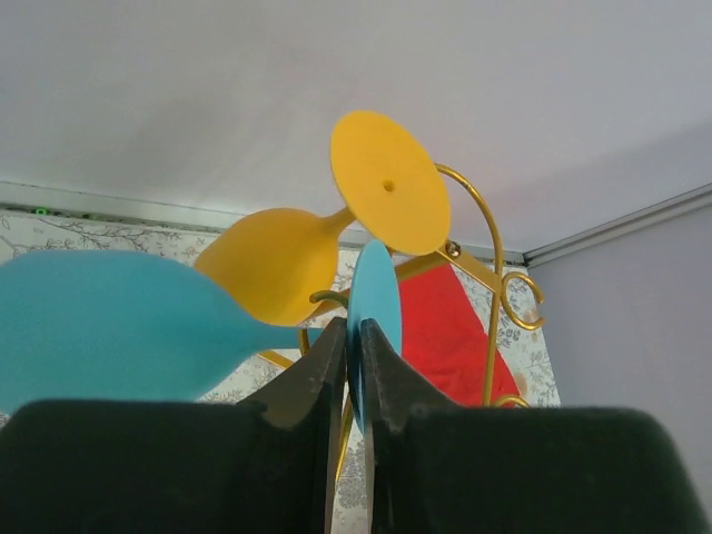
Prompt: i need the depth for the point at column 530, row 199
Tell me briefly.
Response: It's 65 cm away.

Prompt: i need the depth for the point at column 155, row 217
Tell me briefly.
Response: It's 48 cm away.

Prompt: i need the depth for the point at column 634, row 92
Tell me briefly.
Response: It's 41 cm away.

